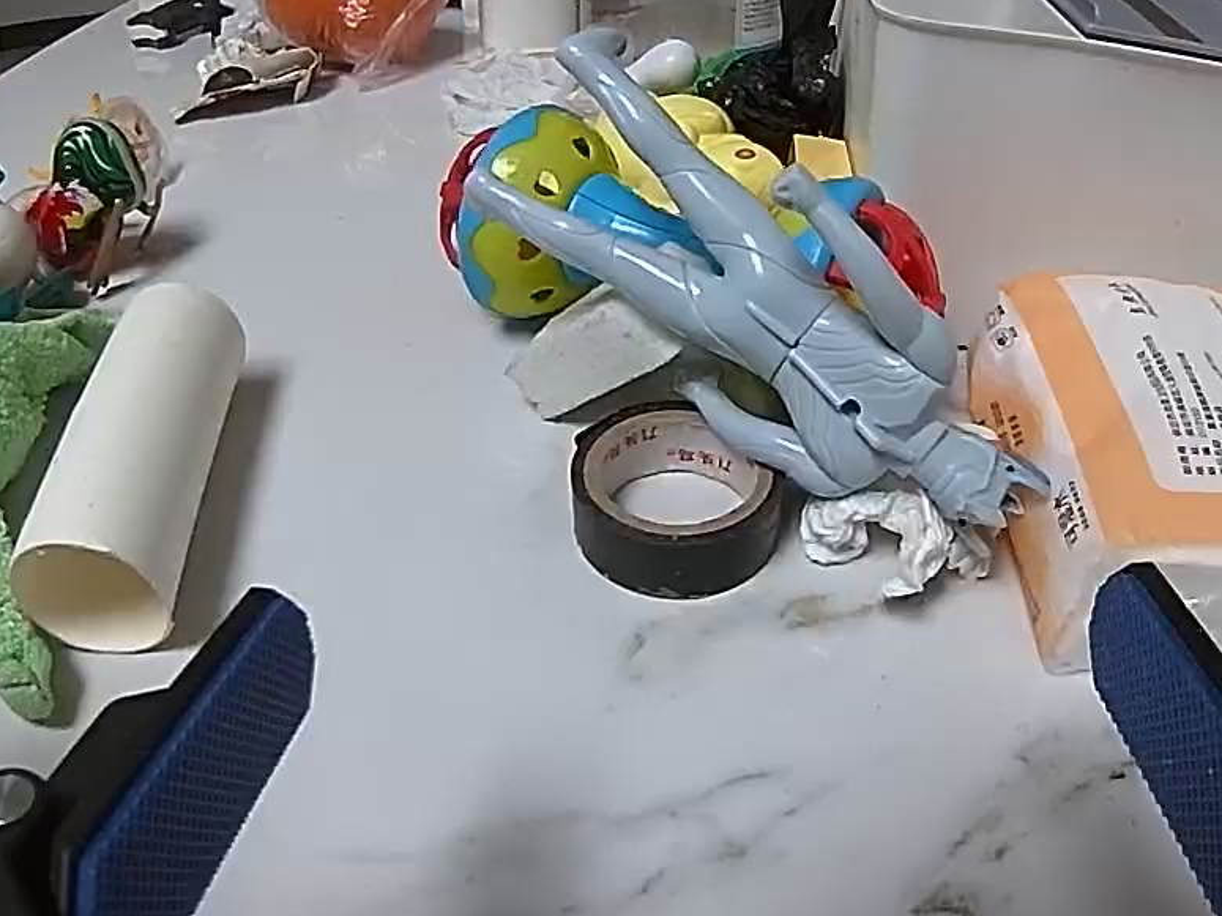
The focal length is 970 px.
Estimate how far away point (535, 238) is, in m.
0.226
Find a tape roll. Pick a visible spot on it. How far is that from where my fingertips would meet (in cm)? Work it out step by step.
Where the fingertips would meet: pixel (710, 588), depth ≈ 12.9 cm
Tape roll: pixel (670, 562), depth ≈ 20.7 cm
Forward = object depth - fingertip depth = 20.7 - 12.9 = 7.8 cm
Right of the fingertips ≈ -0.8 cm
Down from the fingertips ≈ 1.6 cm
Total distance = sqrt(forward^2 + right^2 + down^2) = sqrt(7.8^2 + (-0.8)^2 + 1.6^2) = 8.0 cm
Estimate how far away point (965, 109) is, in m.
0.250
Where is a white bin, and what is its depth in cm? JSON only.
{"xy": [1195, 148], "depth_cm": 24.9}
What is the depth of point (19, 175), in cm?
39.7
